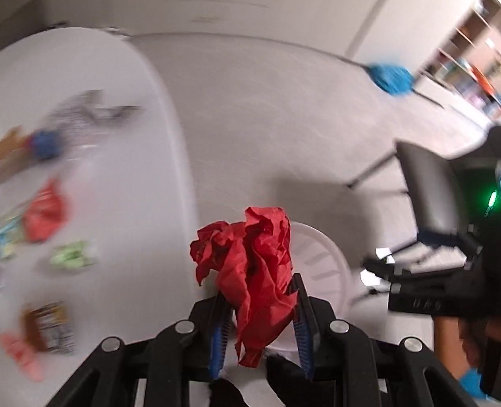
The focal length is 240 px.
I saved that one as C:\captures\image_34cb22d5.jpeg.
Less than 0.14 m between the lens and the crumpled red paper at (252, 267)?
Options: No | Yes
Yes
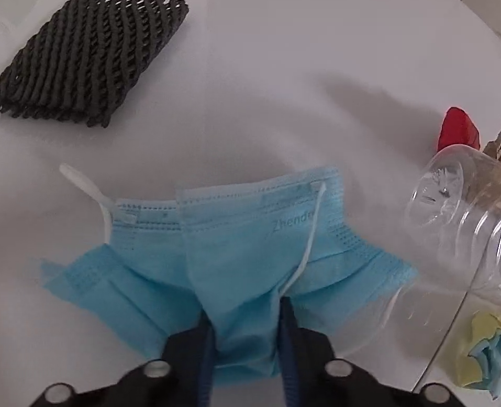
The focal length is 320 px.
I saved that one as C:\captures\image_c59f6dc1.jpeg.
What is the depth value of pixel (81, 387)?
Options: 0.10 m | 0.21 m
0.10 m
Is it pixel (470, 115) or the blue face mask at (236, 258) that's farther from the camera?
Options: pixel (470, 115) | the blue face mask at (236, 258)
pixel (470, 115)
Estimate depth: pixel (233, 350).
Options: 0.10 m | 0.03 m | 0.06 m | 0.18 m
0.10 m
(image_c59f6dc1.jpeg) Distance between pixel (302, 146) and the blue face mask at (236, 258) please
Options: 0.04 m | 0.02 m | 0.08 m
0.08 m
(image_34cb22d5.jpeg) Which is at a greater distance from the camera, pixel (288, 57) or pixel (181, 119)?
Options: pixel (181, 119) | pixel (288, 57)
pixel (288, 57)
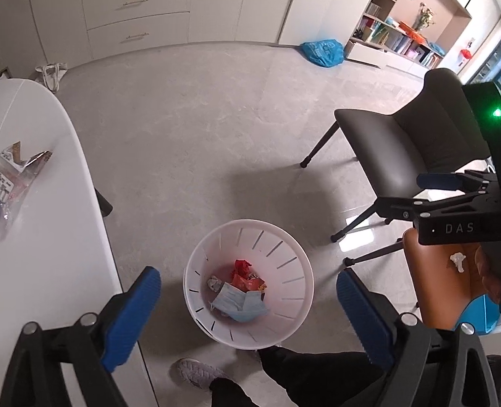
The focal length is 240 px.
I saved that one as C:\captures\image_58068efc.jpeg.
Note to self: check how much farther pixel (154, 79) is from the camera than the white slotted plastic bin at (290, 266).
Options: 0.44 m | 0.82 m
0.82 m
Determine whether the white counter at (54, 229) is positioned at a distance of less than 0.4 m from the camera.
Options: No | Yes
Yes
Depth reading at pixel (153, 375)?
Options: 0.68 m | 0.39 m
0.68 m
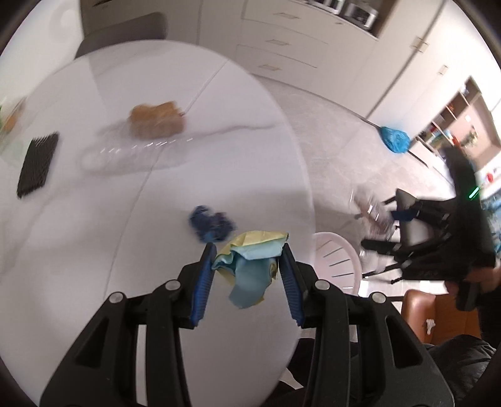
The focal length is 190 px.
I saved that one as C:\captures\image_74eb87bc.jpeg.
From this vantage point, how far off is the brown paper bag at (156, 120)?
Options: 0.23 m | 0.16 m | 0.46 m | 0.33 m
0.23 m
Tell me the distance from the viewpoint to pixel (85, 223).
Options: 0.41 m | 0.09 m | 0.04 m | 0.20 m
0.20 m
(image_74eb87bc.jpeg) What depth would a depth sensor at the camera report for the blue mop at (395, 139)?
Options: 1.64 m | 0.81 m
1.64 m
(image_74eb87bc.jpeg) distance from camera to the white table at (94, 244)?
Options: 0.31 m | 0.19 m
0.19 m
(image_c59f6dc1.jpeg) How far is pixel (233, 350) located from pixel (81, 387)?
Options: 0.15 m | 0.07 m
0.07 m
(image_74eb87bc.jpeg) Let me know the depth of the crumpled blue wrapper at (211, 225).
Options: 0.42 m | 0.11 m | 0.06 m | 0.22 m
0.22 m
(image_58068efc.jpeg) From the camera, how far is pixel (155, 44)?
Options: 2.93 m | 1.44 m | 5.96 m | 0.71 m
1.44 m
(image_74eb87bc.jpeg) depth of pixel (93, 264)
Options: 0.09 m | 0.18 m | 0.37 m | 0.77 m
0.18 m
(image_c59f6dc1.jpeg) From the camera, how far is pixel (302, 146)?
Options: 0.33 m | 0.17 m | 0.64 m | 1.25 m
0.17 m
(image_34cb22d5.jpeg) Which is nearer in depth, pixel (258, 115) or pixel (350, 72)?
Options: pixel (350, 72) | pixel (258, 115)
pixel (258, 115)
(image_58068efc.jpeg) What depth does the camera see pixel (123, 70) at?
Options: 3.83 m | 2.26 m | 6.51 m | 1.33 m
1.33 m
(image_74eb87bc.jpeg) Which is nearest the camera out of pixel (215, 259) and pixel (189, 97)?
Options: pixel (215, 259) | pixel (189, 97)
pixel (215, 259)
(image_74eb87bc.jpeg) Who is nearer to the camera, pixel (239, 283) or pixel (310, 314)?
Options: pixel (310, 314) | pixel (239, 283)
pixel (310, 314)
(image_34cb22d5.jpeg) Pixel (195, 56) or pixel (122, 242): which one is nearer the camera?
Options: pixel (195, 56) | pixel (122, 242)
pixel (122, 242)
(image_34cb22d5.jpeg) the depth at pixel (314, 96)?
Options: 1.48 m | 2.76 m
1.48 m
